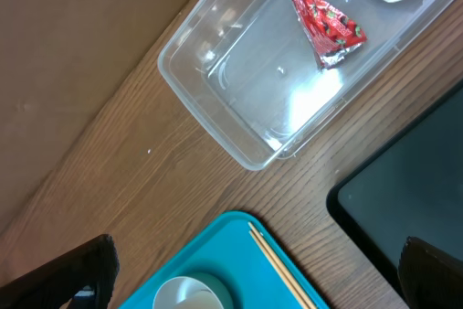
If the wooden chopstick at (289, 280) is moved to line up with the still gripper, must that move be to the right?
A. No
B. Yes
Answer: A. No
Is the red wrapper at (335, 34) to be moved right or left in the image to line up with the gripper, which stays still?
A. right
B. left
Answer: B. left
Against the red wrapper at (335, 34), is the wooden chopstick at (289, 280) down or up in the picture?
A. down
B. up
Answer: A. down
